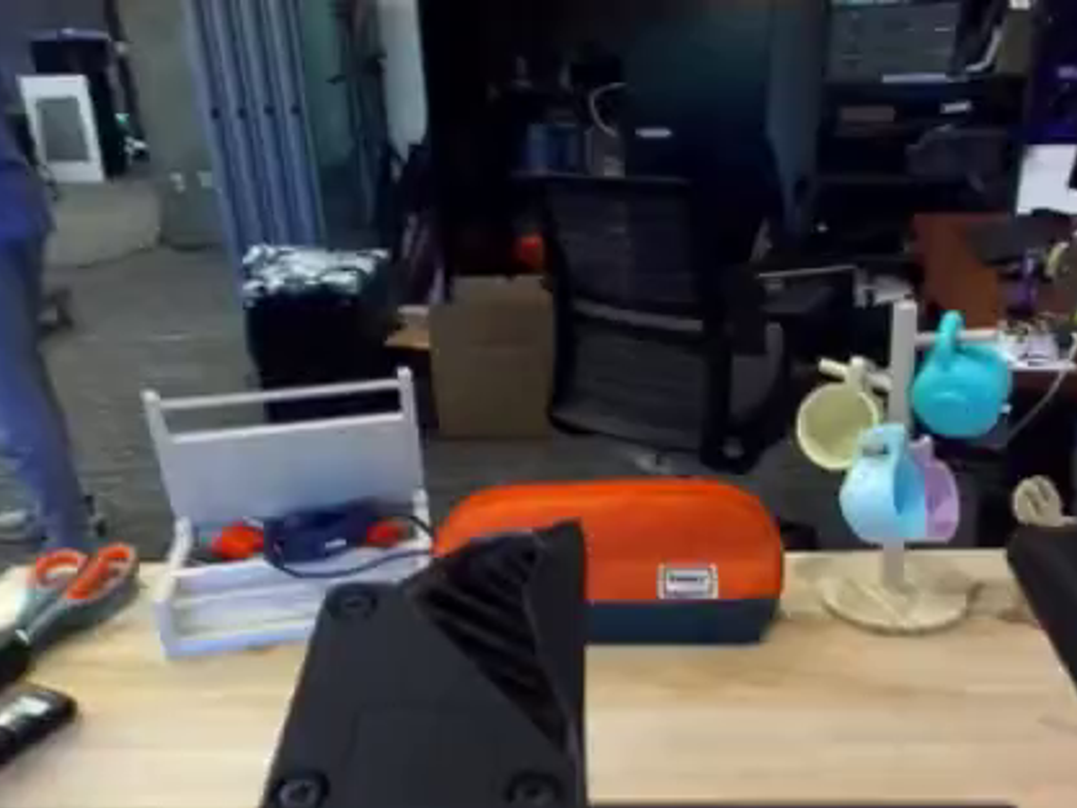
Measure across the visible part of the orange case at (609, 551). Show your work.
Physical span ≈ 10.8 cm
Edge pixels: (609, 478), (609, 641)
Apparent span = 641 - 478 = 163 px
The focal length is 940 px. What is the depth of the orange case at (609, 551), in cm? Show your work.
Depth = focal length × physical span / apparent span = 940 × 10.8 / 163 = 62.3 cm
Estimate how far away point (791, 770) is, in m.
0.511
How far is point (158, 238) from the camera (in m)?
5.317
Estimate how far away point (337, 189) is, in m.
4.021
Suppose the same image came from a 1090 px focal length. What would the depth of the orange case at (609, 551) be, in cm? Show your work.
Depth = focal length × physical span / apparent span = 1090 × 10.8 / 163 = 72.2 cm
